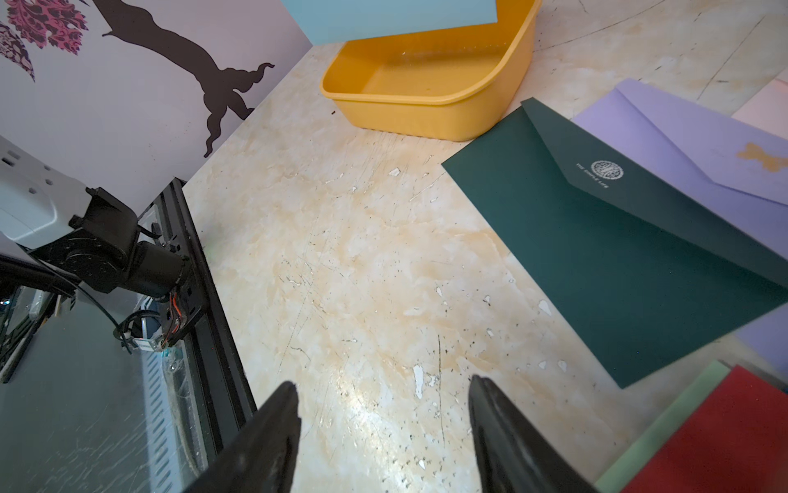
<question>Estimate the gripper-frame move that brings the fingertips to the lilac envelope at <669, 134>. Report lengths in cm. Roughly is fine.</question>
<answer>In the gripper's frame, the offset from the fingertips to the lilac envelope at <669, 134> is 22 cm to the right, 6 cm up and 16 cm forward.</answer>
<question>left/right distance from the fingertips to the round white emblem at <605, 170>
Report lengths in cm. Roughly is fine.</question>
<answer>Maybe 17 cm to the right.</answer>
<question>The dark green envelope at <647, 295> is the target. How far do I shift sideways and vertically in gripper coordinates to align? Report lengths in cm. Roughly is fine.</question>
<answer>Shift 17 cm to the right and 2 cm down.</answer>
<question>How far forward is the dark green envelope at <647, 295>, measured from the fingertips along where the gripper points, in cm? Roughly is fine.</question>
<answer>8 cm more.</answer>
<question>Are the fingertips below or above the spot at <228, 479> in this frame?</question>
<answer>The fingertips appear above the spot at <228, 479> in the frame.</answer>
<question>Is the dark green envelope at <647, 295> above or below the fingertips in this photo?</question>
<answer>The dark green envelope at <647, 295> appears above the fingertips in the photo.</answer>
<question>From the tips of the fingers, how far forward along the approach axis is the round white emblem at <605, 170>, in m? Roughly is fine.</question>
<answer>0.15 m more.</answer>
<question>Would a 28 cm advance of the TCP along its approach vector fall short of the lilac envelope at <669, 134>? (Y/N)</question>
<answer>N</answer>
